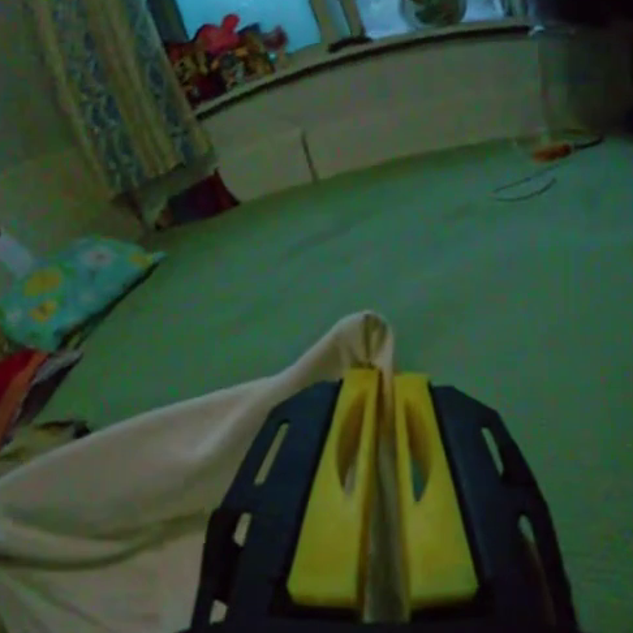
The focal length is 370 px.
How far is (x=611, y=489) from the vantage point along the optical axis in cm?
22.2

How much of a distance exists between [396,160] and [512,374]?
5.716 feet

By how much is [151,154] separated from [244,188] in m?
0.605

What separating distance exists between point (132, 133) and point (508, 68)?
2124 mm

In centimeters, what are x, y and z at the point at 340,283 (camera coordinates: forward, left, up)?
(76.4, -4.8, 7.0)

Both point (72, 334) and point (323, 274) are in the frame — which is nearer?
point (323, 274)

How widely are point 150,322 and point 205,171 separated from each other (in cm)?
149.9

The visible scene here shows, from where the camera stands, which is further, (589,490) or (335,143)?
(335,143)

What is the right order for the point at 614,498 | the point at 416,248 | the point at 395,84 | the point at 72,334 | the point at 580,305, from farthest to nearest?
the point at 395,84
the point at 72,334
the point at 416,248
the point at 580,305
the point at 614,498

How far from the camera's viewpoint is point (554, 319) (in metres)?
0.424

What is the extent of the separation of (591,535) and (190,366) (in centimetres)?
70.5

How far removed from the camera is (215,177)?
2.241 m

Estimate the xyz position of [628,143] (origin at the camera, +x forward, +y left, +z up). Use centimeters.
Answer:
(113.0, -126.3, 83.5)

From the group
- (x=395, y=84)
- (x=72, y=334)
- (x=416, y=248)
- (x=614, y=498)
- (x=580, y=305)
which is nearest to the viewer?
(x=614, y=498)

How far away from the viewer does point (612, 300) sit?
40.7 centimetres

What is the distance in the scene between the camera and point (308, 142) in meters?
2.057

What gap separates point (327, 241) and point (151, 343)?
0.543m

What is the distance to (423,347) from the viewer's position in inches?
19.06

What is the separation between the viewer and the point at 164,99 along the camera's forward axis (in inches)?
75.50

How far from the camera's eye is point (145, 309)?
123.6cm

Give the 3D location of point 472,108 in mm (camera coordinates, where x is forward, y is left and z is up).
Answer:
(1745, -774, 1172)

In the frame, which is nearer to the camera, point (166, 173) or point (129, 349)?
point (129, 349)

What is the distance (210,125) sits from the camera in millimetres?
2132
